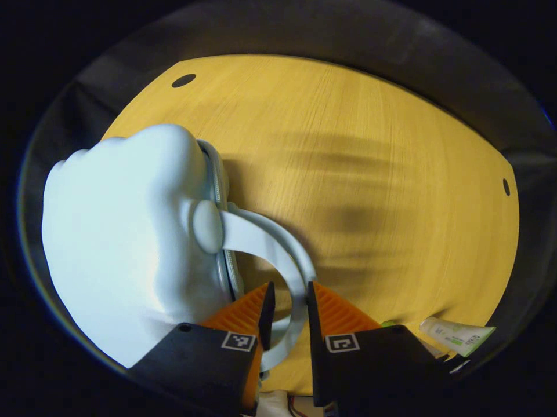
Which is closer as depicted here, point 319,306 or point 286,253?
point 319,306

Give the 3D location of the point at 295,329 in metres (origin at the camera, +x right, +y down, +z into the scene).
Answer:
(0.012, 0.118, 0.128)

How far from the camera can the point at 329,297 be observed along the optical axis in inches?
4.13

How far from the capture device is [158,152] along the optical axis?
92 mm

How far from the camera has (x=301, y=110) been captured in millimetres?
229

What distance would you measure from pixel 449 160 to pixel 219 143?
369mm

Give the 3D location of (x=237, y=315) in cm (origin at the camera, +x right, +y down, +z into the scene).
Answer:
(-2.4, 6.5, 8.3)

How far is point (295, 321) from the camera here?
127mm

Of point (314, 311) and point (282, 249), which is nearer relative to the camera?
point (314, 311)

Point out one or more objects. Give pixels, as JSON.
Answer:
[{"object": "desk", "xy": [364, 174]}, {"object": "pale suitcase", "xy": [120, 243]}, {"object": "tube", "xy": [457, 336]}]

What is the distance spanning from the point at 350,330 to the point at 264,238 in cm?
8.6

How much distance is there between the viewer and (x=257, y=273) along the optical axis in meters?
0.175

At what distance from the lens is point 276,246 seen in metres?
0.128

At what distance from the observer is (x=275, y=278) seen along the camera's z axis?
6.88 inches

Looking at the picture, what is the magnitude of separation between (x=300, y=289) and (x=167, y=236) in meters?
0.102

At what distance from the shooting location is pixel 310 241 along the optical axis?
19.3 centimetres

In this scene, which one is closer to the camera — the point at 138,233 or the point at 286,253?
the point at 138,233

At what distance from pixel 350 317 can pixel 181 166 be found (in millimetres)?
136
